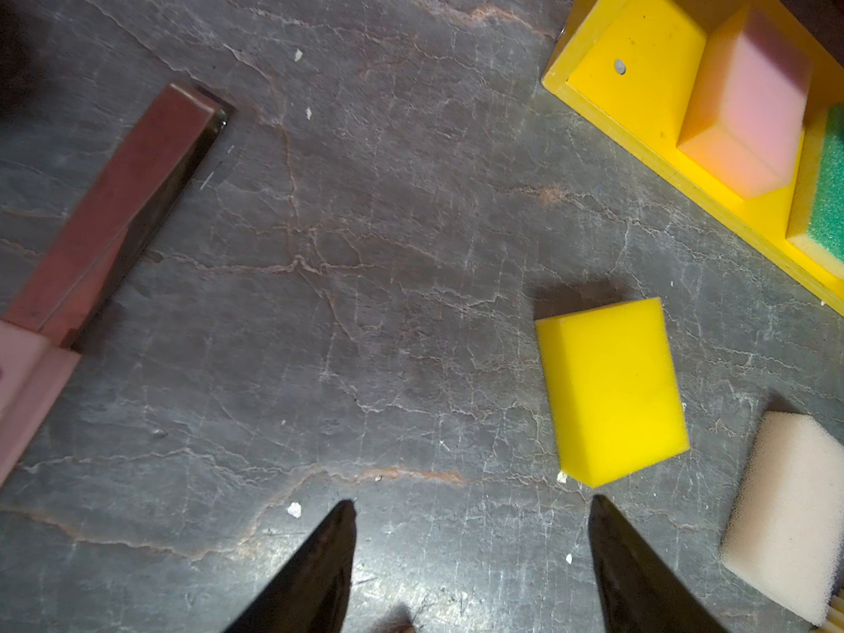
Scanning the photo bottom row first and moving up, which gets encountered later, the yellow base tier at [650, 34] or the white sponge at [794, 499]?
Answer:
the yellow base tier
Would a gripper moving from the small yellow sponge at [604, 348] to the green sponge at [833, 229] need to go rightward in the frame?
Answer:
yes
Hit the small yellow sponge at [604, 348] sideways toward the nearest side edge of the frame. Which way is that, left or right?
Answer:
right
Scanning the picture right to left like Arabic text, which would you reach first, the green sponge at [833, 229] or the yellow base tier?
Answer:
the green sponge
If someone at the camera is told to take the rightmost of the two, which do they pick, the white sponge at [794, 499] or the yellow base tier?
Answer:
the white sponge
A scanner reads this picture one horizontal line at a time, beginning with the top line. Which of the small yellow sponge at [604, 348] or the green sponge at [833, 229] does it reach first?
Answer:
the green sponge
